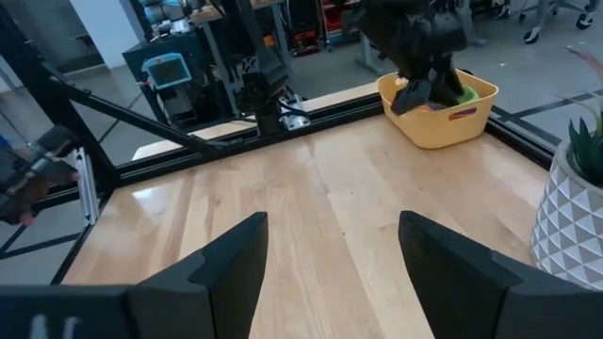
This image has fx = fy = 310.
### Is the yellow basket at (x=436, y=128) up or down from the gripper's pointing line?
down

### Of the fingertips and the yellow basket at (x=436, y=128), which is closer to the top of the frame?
the yellow basket at (x=436, y=128)

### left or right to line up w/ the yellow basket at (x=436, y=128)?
right

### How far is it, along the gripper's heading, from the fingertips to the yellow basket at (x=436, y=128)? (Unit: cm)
38.1

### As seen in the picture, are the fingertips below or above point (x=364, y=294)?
above

